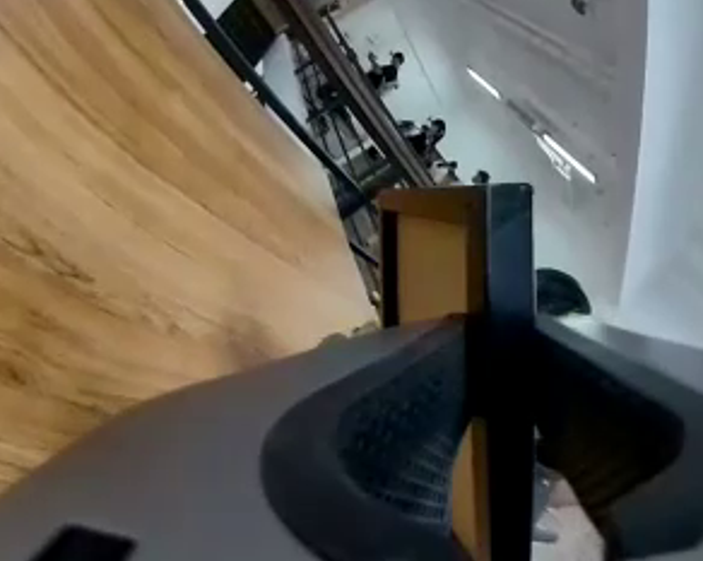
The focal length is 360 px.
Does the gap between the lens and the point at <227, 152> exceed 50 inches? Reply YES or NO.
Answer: NO.
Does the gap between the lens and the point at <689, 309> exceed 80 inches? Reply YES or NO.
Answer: YES.
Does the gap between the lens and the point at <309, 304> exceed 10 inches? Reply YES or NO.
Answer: YES.
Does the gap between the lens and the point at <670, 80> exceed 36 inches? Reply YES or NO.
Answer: YES.
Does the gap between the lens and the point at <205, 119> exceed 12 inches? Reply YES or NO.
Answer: YES.
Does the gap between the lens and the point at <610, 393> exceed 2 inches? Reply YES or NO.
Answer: YES.
